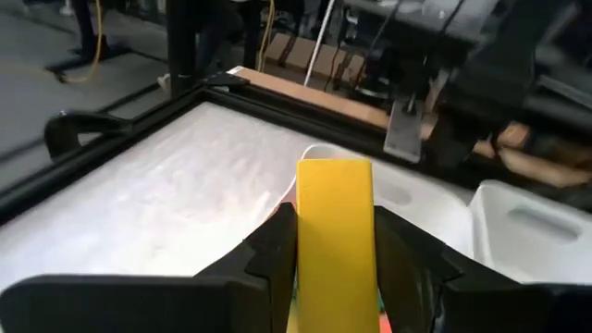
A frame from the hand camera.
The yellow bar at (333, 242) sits 9.4 centimeters from the camera.
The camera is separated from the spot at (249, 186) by 32.6 centimeters.
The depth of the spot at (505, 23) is 30.0 centimeters.
